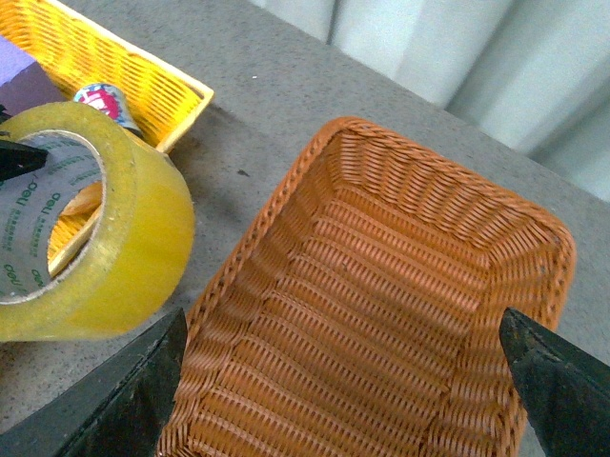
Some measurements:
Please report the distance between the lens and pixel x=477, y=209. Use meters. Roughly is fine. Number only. 0.34
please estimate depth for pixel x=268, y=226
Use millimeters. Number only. 301
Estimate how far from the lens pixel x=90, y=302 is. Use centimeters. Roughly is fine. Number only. 15
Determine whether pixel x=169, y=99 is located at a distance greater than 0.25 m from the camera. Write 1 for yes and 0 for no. 1
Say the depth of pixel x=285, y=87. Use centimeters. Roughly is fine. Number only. 44
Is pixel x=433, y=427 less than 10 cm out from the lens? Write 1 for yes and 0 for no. 0
